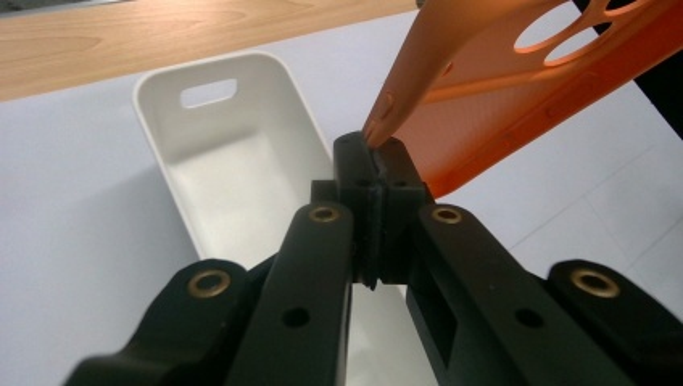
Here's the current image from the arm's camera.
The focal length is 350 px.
In the depth comparison of the surface at (99, 145) and the surface at (632, 238), the closer one is the surface at (99, 145).
With the surface at (453, 275) set to zero depth, the surface at (70, 354) sits at 6.3 inches.
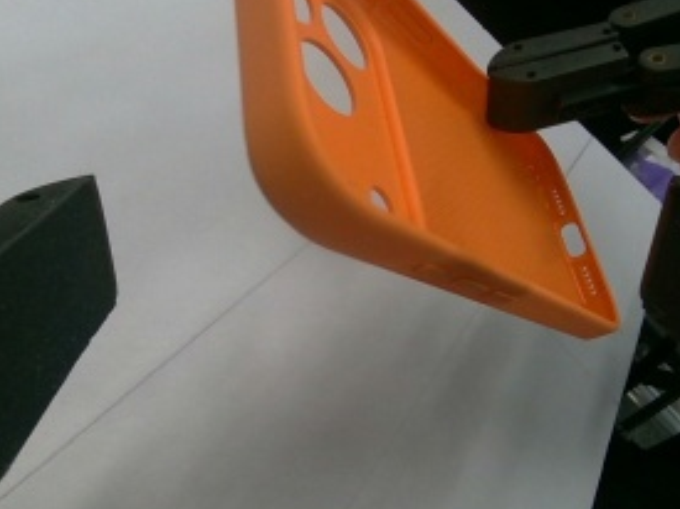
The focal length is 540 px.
In the depth comparison of the case at (438, 179) and the surface at (612, 102), the closer one is the case at (438, 179).
With the surface at (147, 418) set to zero depth, the surface at (65, 13) sits at 2.7 inches.
